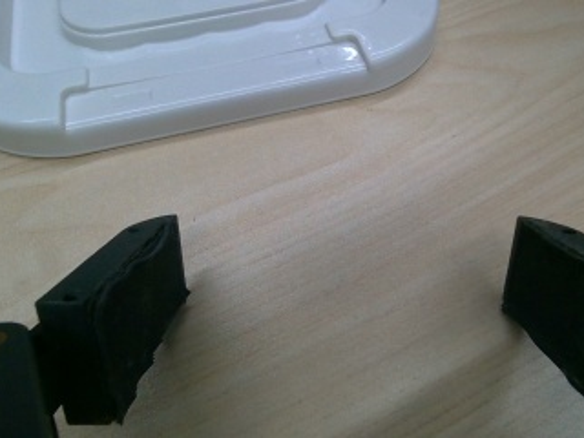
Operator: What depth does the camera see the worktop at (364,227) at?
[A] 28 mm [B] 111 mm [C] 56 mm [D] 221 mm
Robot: B
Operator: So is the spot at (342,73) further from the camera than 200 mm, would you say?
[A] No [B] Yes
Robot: A
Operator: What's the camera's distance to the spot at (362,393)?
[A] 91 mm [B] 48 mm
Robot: A
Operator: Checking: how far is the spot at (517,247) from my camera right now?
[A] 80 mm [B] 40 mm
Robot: A
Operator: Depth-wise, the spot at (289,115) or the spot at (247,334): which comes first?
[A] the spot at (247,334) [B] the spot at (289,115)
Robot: A
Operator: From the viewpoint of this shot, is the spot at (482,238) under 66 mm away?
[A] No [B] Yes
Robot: A
